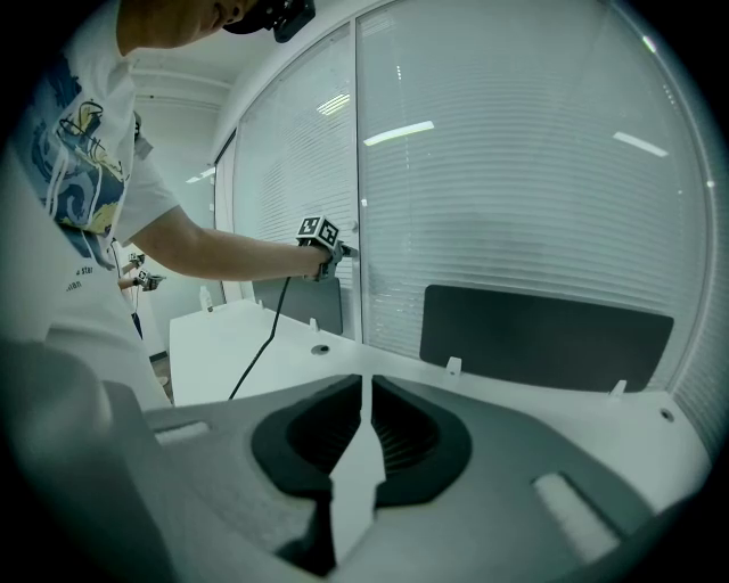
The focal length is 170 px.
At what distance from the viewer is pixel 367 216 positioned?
0.530 m

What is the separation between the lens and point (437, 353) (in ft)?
1.489

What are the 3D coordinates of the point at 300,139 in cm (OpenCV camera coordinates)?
(-30.3, -69.0, 61.6)

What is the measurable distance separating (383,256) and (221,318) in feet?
3.309

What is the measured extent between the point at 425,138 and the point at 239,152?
149.6 centimetres

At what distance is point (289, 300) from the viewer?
80.6cm

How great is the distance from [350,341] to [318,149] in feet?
2.560

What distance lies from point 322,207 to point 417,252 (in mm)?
404

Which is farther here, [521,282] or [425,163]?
[425,163]

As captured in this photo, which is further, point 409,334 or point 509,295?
point 409,334

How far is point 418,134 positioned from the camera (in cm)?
38.6

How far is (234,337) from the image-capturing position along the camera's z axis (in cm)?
65.0

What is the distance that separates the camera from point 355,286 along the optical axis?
23.29 inches

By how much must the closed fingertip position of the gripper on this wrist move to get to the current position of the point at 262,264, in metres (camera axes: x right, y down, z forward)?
(-0.190, -0.099, 0.191)

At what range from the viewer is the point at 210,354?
1.672 ft

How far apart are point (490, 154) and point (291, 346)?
86.8 cm

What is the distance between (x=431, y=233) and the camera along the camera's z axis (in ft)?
1.439

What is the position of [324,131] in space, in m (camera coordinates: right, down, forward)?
(-0.169, -0.637, 0.541)

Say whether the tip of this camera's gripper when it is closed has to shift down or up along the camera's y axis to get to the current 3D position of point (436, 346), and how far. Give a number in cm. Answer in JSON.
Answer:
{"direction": "down", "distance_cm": 11.0}

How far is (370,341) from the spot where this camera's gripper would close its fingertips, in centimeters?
52.1

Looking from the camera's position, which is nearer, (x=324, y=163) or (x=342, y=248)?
(x=342, y=248)

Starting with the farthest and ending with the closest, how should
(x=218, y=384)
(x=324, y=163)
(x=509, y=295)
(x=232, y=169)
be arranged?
(x=232, y=169)
(x=324, y=163)
(x=218, y=384)
(x=509, y=295)

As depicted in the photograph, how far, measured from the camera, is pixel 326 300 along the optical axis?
2.170 ft

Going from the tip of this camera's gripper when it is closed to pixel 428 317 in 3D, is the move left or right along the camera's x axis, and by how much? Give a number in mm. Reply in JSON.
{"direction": "right", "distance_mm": 178}

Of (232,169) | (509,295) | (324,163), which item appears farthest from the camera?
(232,169)

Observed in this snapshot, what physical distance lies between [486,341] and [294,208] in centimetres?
87.0

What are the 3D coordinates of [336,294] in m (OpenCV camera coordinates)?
(-0.108, 0.019, 0.624)
